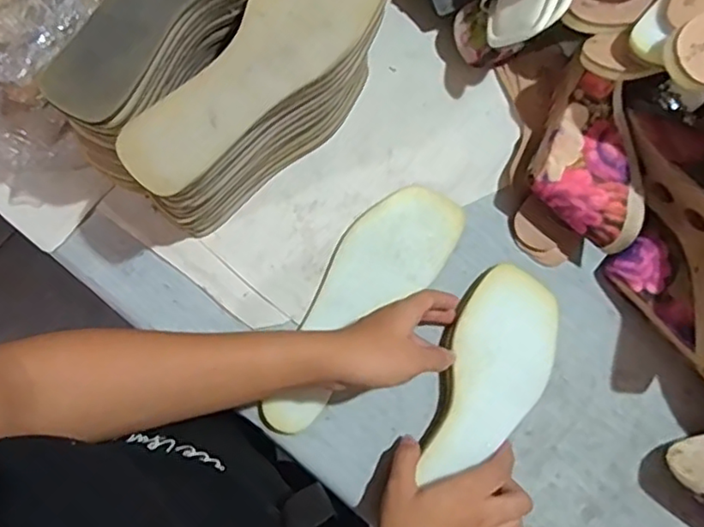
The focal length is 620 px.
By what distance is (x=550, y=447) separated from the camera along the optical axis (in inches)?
22.19

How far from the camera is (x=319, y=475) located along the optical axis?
528mm

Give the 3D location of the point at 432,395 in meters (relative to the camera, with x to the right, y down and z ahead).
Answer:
(0.067, 0.112, 0.558)

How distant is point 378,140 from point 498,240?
0.145 meters

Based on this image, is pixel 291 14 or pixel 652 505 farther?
pixel 652 505

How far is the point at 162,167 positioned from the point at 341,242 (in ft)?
0.682

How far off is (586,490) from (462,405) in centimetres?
12.6

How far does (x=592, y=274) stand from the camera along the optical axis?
598 millimetres

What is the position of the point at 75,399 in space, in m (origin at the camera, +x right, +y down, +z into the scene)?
(-0.154, 0.075, 0.338)

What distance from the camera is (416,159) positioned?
59.1 cm

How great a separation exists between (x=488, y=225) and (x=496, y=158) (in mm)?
66

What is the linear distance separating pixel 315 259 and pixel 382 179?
100mm

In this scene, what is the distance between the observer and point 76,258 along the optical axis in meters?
0.539

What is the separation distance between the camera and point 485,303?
55.4 cm

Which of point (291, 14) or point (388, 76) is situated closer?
point (291, 14)

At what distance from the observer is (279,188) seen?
0.571 metres

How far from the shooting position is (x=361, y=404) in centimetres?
55.0

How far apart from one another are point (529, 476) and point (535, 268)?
0.176 m

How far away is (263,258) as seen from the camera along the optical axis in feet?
1.832

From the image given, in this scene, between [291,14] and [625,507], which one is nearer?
[291,14]

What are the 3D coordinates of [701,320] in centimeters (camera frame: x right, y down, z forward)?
(27.0, 4.2, 52.1)

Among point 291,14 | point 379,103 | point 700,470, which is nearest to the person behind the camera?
point 291,14

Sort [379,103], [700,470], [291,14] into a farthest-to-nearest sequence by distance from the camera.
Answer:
1. [379,103]
2. [700,470]
3. [291,14]
